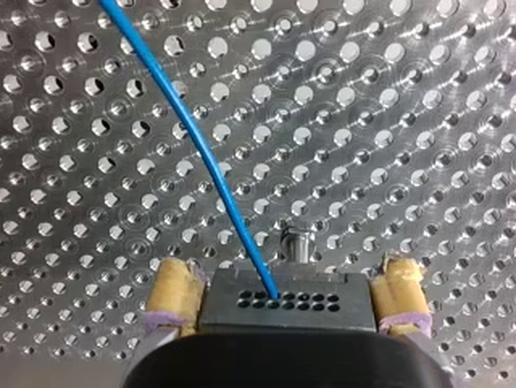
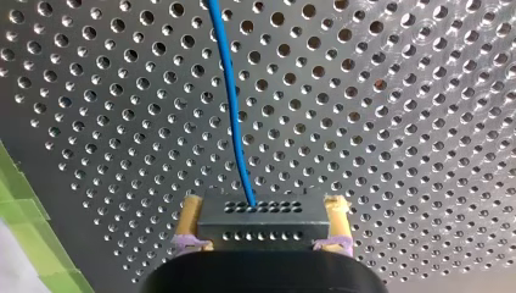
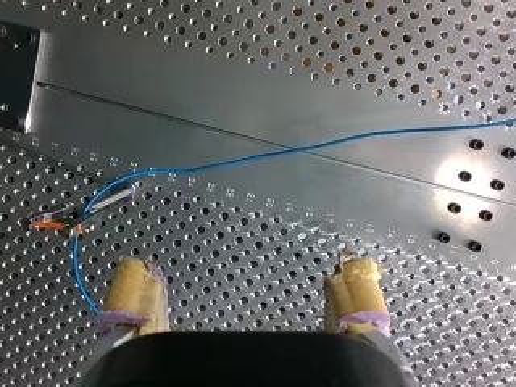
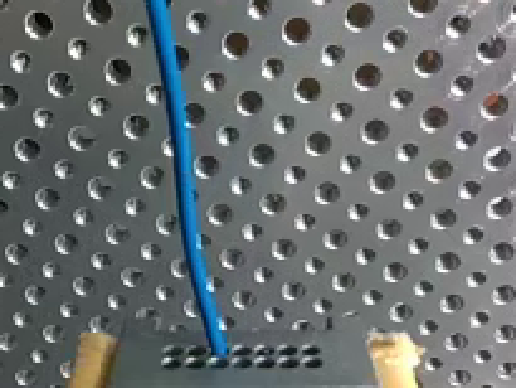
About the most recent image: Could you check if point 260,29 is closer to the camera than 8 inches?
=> no
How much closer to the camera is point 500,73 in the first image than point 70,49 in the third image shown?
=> 9.6 inches
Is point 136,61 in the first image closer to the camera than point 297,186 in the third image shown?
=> yes
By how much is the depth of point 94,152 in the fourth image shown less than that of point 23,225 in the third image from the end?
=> 2.3 inches
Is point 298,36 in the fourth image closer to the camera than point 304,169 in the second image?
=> yes
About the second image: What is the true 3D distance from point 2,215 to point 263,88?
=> ~10.1 inches
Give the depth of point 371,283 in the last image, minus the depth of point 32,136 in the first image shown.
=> 1.7 inches
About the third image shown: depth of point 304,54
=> ~17.7 inches
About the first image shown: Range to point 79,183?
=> ~10.2 inches
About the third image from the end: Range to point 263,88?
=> ~10.2 inches
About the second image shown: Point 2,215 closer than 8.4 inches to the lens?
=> no
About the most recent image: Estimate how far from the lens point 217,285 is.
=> ~11.7 inches
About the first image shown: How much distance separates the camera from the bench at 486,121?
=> ~8.9 inches
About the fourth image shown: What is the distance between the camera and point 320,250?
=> ~11.3 inches
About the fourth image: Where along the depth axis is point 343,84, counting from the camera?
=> ~10.1 inches
